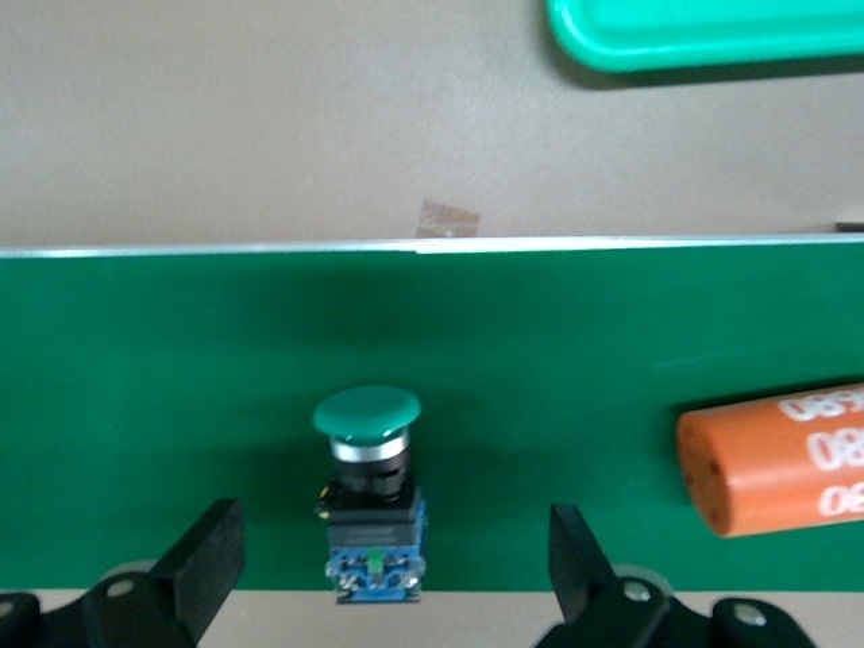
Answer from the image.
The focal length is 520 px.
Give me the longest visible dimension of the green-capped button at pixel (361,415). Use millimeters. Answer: I make the green-capped button at pixel (361,415) about 39mm.
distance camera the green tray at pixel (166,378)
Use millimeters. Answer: 208mm.
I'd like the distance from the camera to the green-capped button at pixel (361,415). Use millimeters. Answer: 191mm, roughly.
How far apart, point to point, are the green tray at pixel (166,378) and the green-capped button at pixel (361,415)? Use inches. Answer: Straight line: 3.3in.
